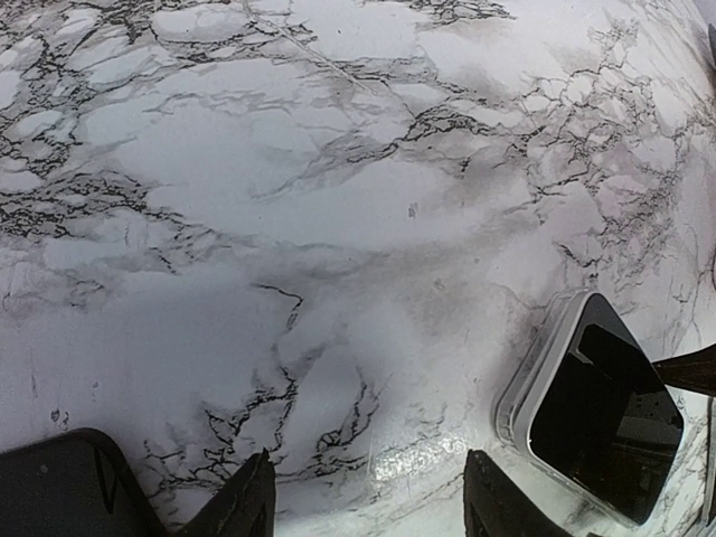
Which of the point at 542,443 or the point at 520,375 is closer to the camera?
the point at 542,443

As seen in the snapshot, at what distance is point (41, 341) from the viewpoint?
0.092 metres

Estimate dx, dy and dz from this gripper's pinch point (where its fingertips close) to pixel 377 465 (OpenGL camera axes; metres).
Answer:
(0.003, -0.013, -0.028)

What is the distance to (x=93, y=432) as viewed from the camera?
0.288 feet

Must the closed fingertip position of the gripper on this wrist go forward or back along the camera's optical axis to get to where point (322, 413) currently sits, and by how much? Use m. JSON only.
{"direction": "forward", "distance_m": 0.025}

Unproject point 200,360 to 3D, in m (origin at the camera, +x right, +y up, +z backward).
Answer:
(-0.051, -0.026, -0.108)

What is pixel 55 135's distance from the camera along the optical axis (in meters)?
0.098

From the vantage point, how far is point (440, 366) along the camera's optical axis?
131 mm

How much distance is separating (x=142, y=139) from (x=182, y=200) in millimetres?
29

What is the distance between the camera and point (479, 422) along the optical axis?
13.4cm

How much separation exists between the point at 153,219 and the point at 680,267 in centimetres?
29.0

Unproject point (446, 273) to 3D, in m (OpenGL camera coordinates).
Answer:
(0.030, 0.001, -0.136)

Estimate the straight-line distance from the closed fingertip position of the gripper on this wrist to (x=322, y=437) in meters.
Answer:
0.028

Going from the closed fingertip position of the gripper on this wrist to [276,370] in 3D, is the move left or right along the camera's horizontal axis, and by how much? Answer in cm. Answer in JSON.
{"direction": "left", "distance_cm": 2.9}

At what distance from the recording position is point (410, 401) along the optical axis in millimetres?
127

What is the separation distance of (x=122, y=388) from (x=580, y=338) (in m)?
0.161

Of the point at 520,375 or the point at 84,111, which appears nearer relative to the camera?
the point at 84,111

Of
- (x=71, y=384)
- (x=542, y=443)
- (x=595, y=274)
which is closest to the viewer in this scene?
(x=71, y=384)

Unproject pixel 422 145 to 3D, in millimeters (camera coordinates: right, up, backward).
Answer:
(22, 50, -139)

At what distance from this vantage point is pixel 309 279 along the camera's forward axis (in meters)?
0.121

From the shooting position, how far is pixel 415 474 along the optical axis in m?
0.124

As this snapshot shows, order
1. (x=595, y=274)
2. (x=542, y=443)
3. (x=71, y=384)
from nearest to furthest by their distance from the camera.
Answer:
1. (x=71, y=384)
2. (x=542, y=443)
3. (x=595, y=274)

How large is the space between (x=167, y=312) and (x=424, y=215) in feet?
0.310

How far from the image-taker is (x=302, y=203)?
0.123m

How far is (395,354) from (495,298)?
46 millimetres

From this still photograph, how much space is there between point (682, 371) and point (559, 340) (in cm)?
10.0

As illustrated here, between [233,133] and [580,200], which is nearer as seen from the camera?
[233,133]
